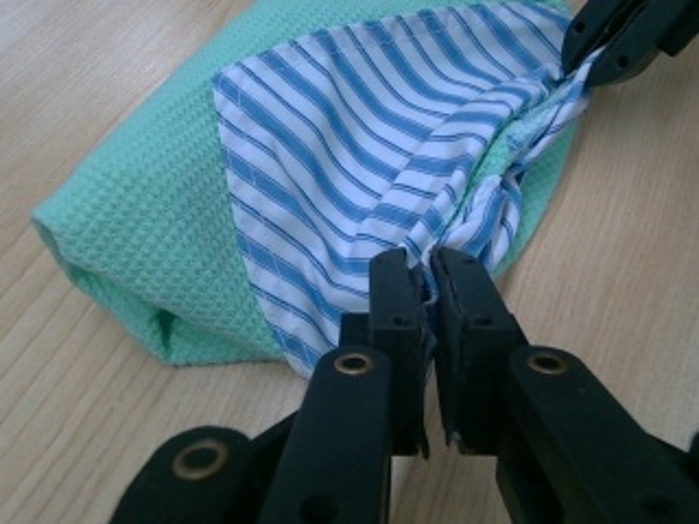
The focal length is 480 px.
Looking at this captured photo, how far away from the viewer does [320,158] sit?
0.129 metres

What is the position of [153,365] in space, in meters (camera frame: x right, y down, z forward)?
(-0.054, 0.029, 0.133)

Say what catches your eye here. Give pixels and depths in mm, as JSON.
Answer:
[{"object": "striped cloth", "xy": [368, 132], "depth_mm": 145}]

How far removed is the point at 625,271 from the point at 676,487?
95 millimetres

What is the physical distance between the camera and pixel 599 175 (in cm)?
14.3

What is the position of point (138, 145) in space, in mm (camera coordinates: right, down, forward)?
(-51, -29, 118)

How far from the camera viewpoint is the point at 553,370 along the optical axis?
0.068 metres

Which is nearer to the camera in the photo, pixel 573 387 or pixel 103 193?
pixel 573 387

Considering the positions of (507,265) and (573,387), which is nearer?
(573,387)

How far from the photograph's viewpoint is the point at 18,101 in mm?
191

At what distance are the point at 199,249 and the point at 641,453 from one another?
4.03 inches

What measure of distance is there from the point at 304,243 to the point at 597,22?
10.4cm

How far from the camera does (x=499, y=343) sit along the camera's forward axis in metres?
0.073

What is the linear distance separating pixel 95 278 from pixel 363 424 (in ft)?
0.285

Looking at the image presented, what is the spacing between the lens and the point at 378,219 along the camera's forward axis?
125 mm

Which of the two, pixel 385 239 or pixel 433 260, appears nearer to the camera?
pixel 433 260

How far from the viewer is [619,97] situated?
0.511ft

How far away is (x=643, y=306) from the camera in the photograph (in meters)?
0.123
